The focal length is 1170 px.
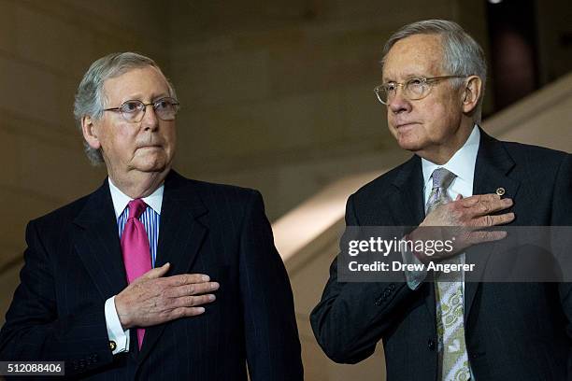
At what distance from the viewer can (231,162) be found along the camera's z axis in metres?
9.49

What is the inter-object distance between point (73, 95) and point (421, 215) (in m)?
5.18

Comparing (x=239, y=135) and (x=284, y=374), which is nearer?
(x=284, y=374)

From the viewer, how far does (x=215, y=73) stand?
31.6 feet

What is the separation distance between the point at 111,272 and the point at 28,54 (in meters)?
4.60

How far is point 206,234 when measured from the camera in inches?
143

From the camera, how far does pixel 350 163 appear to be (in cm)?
917

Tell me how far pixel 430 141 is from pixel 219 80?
244 inches

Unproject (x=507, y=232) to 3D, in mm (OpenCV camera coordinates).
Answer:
(634, 119, 3328)

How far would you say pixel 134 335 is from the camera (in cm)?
352

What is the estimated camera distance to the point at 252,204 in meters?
3.70

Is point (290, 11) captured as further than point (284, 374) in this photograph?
Yes

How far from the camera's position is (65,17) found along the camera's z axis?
8375 mm

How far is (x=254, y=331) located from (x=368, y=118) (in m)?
5.79

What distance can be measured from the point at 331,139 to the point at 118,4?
198 cm

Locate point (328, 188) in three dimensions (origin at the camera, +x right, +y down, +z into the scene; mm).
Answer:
(273, -15, 7492)

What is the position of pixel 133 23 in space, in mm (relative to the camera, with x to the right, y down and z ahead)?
(-1210, -1321, 9227)

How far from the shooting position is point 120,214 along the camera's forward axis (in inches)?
148

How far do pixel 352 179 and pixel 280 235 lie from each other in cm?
151

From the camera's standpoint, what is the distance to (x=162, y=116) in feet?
12.1

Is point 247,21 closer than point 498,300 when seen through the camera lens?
No
